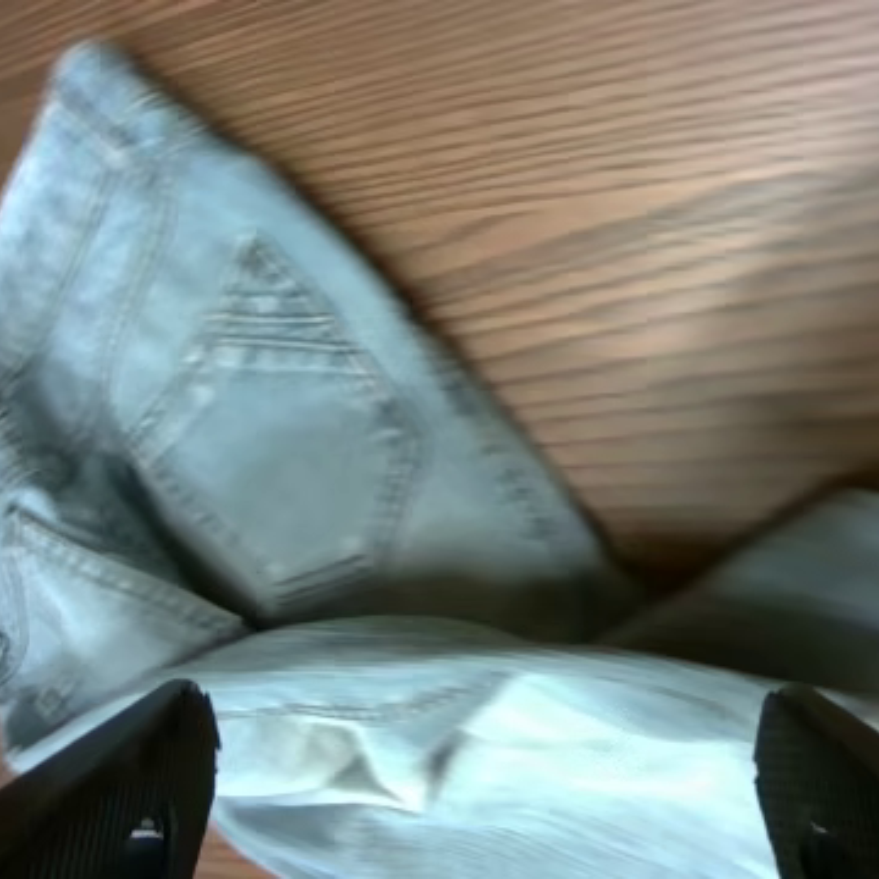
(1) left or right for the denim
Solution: left
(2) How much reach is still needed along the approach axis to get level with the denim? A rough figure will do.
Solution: 24 cm
